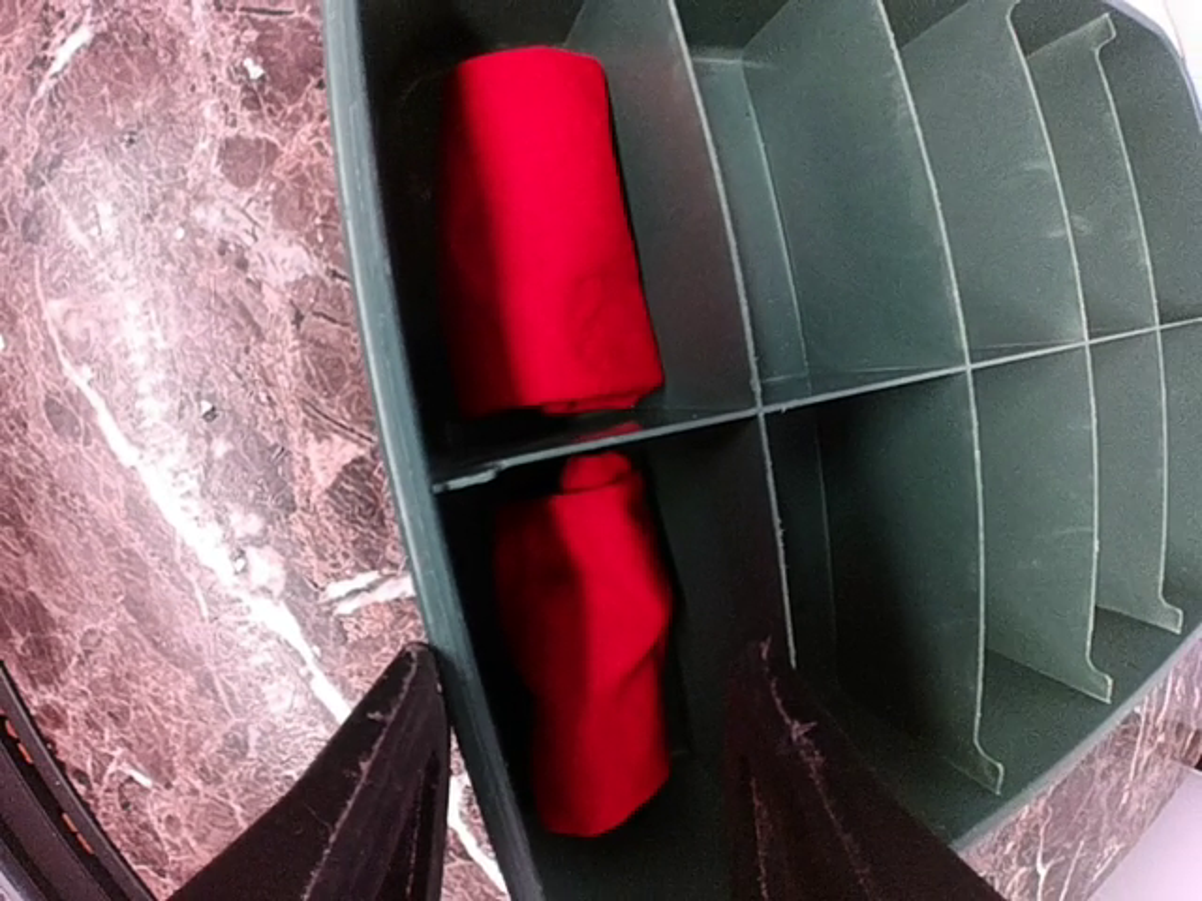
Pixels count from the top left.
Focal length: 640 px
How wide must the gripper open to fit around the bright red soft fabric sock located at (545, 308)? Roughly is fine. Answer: 4 cm
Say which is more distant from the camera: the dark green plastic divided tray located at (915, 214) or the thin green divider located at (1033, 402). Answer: The thin green divider
